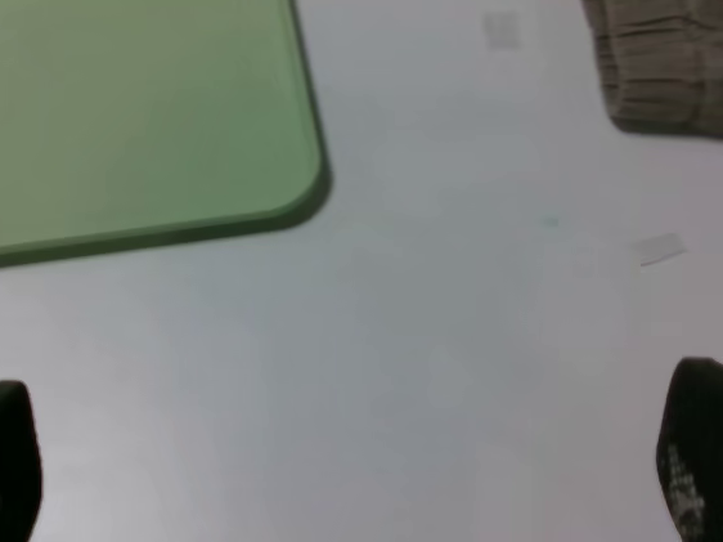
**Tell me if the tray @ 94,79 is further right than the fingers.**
No.

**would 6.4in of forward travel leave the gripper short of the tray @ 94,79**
Yes.

